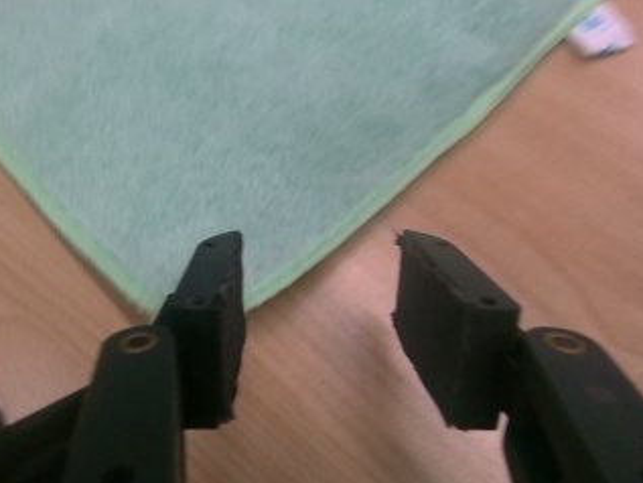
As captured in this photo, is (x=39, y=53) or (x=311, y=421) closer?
(x=311, y=421)

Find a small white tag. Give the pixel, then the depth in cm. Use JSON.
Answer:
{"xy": [599, 29], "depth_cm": 18.3}

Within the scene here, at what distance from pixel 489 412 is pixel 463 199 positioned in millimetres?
89

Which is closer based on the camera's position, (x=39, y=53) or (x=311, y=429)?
(x=311, y=429)

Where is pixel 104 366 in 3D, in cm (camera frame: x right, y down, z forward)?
(-3.1, 1.8, 6.0)

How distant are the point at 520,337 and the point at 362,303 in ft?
0.23

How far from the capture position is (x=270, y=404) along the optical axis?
12.8 cm

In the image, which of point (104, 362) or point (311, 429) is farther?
point (311, 429)

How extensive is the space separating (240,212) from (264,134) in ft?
0.11

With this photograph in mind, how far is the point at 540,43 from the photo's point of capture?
0.18 metres

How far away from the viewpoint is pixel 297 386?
130 millimetres

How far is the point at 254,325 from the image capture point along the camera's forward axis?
0.14 m

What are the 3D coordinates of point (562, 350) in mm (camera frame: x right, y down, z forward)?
(36, 16, 69)

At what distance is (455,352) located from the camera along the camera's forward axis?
0.08 metres

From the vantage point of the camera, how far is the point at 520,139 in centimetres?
16.3

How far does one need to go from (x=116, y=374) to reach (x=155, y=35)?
0.17 metres

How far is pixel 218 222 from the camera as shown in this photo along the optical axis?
15.1 cm

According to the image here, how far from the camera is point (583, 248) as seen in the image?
0.15m
